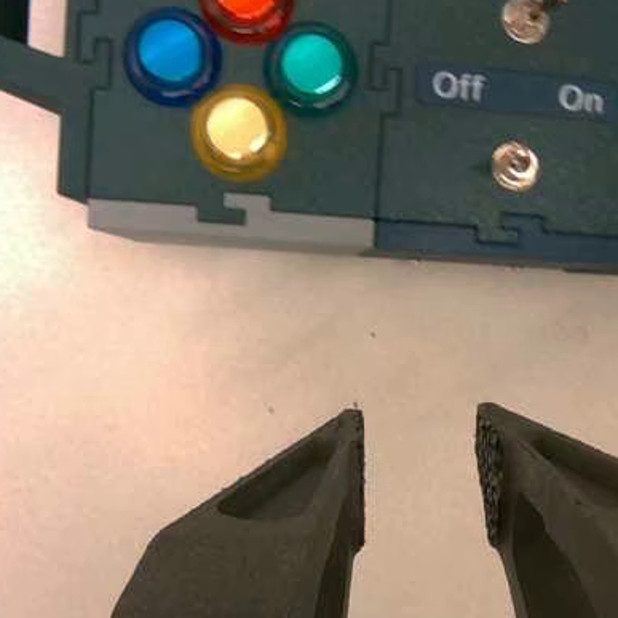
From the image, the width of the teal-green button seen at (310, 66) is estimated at 0.030 meters.
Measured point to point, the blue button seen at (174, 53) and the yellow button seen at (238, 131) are 0.033 meters apart.
